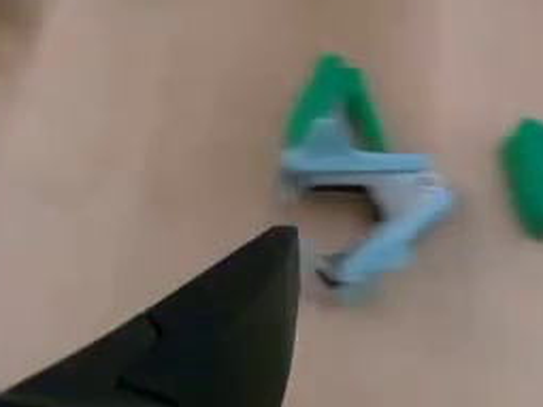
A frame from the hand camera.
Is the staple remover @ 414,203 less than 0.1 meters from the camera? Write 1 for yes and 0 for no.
0
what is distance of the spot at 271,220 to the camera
The depth is 22.9 centimeters.
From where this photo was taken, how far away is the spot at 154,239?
It's 22.7 centimeters away.
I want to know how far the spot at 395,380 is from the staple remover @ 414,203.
~5.4 centimeters
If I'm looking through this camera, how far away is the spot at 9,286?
The camera is 22.3 centimeters from the spot at 9,286.
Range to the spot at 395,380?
21.1 centimeters from the camera.
